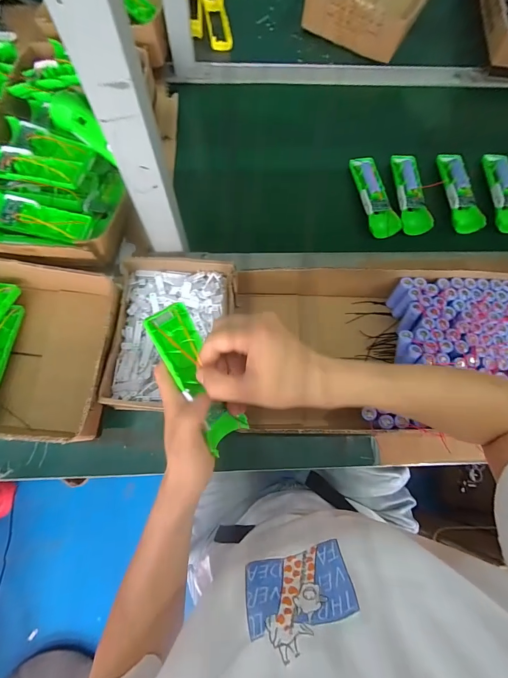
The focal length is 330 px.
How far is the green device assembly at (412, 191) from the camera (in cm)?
58.8
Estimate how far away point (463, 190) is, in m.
0.575
